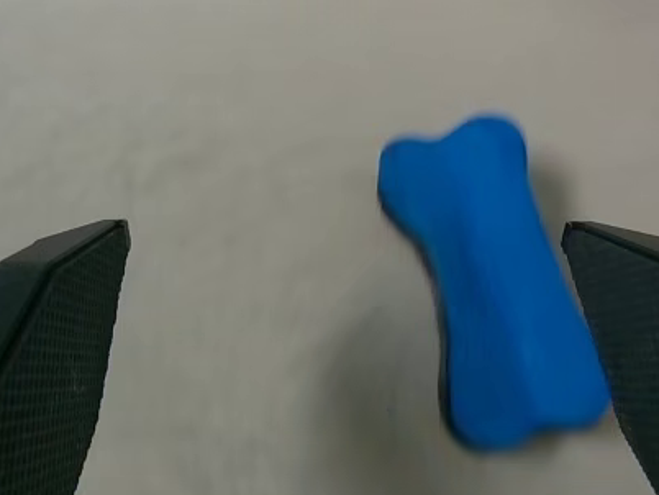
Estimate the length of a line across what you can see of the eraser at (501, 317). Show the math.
Actual span: about 7.3 cm
Opposite edges: (447, 134), (536, 436)
Span in pixels = sqrt((536 - 447)^2 + (436 - 134)^2) = 315 px
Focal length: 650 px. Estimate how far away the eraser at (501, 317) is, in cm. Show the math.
Depth = focal length * actual span / span in pixels = 650 * 7.3 / 315 = 15.1 cm
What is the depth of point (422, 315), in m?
0.159
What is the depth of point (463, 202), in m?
0.156
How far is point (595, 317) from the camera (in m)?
0.094
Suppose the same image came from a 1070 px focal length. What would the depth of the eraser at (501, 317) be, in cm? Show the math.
Depth = focal length * actual span / span in pixels = 1070 * 7.3 / 315 = 24.8 cm
